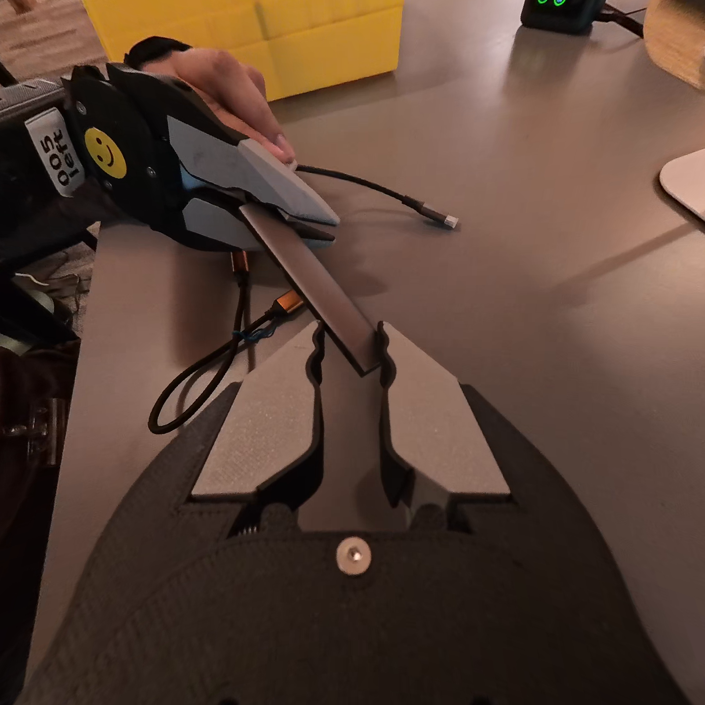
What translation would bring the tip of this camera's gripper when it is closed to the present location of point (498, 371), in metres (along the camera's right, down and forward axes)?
(0.088, 0.026, 0.025)

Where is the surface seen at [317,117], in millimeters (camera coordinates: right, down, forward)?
(-37, -250, 315)

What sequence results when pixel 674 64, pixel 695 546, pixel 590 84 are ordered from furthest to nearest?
1. pixel 590 84
2. pixel 674 64
3. pixel 695 546

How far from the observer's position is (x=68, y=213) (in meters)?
0.267

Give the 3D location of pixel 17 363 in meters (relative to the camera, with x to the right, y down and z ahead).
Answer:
(-0.355, 0.011, 0.314)

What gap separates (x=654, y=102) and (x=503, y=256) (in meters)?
0.231

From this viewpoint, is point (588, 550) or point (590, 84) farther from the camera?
point (590, 84)

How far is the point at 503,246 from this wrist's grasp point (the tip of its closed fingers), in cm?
14.3

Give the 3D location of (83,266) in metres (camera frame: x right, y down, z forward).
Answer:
(-1.286, -0.411, 1.412)

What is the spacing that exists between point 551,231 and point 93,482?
34.4 centimetres

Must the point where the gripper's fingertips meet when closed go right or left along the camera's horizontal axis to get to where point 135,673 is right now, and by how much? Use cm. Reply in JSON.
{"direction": "left", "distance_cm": 2.7}

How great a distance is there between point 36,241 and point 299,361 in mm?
362

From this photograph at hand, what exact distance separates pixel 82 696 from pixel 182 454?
4.0cm

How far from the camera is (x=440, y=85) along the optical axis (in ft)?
1.036

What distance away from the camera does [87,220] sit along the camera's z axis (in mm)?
281

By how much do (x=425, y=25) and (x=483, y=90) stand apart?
0.560ft

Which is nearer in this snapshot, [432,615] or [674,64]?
[432,615]

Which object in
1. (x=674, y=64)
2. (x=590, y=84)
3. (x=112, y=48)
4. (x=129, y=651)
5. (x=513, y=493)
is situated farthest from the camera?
(x=590, y=84)

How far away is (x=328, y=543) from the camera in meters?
0.051

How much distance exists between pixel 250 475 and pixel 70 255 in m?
2.022

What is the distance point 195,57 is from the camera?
173 millimetres

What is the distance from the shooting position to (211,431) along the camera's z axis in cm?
7.7

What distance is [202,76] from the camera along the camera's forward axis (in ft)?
0.575

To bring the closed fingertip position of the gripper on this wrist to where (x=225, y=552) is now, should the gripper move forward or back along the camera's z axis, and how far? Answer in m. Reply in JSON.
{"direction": "back", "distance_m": 0.103}

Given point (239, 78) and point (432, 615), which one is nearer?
point (432, 615)

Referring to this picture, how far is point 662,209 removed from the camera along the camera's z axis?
21.5cm

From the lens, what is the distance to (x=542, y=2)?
0.325 metres
